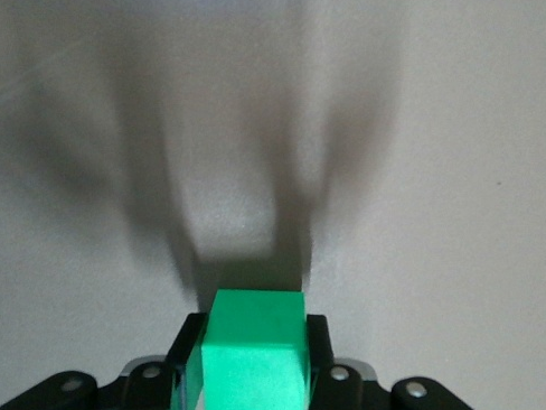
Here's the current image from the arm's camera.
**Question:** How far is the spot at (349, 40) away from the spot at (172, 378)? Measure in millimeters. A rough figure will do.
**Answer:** roughly 113 millimetres

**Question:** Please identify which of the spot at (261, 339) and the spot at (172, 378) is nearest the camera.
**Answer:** the spot at (172, 378)

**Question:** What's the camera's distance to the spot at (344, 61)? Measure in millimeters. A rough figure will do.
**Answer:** roughly 139 millimetres

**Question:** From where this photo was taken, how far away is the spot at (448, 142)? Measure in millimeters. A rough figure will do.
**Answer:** roughly 154 millimetres

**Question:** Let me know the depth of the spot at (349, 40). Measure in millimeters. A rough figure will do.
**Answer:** roughly 137 millimetres

